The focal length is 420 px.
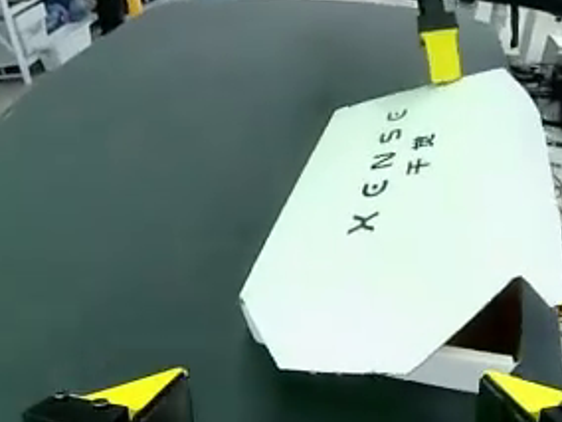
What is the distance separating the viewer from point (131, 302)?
0.26 metres

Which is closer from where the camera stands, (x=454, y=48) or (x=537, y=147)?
(x=537, y=147)

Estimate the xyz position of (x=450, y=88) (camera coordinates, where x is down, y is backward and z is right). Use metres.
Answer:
(-0.088, -0.269, 0.117)

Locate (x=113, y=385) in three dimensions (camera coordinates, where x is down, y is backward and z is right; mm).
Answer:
(100, -218, -102)

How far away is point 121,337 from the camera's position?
24.2 cm

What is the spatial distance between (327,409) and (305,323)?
0.205ft

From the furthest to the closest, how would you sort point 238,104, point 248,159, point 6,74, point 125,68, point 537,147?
point 6,74, point 125,68, point 238,104, point 248,159, point 537,147

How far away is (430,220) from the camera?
182mm

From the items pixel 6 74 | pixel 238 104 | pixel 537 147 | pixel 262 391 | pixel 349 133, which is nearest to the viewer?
pixel 537 147

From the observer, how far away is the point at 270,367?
22.1 cm

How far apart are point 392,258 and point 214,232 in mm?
156

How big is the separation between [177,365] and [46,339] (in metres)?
0.10

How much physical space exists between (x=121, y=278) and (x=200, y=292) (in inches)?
2.43

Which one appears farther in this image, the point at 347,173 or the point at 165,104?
the point at 165,104

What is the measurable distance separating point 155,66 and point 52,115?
15.4cm

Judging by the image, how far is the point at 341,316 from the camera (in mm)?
167

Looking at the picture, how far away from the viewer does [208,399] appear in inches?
8.29

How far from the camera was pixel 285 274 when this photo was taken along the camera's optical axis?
0.21 meters

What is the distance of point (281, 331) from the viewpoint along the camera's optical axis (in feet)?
0.59

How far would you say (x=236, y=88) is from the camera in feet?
1.49

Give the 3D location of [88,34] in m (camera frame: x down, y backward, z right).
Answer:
(-1.347, -2.780, -1.518)

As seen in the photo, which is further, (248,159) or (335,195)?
(248,159)

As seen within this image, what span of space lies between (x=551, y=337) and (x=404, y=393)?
104 mm
